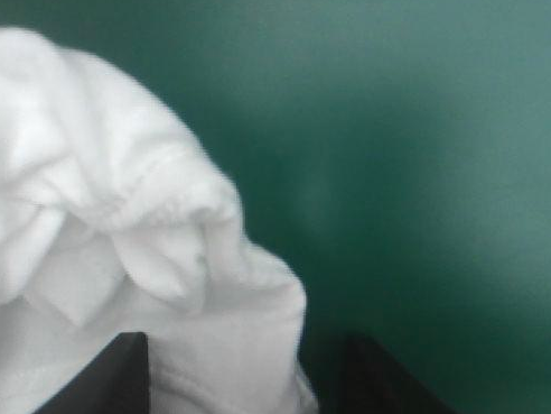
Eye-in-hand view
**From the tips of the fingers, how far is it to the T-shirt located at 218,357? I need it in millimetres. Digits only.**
8

